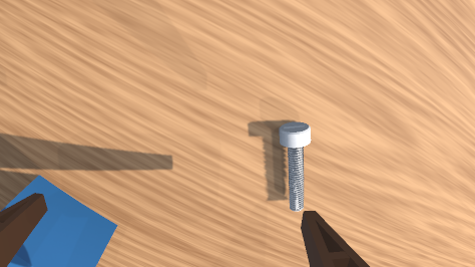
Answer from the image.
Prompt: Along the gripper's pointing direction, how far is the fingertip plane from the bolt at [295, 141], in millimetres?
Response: Approx. 25 mm.

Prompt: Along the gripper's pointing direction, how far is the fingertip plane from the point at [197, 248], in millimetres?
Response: Approx. 38 mm.

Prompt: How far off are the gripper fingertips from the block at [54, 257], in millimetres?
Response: 55 mm in a straight line.

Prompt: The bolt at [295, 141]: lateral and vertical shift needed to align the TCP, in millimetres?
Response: Go 41 mm to the right and 14 mm up.

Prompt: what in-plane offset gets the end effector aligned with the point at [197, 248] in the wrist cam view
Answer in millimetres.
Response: Adjust 4 mm to the right and 46 mm down.

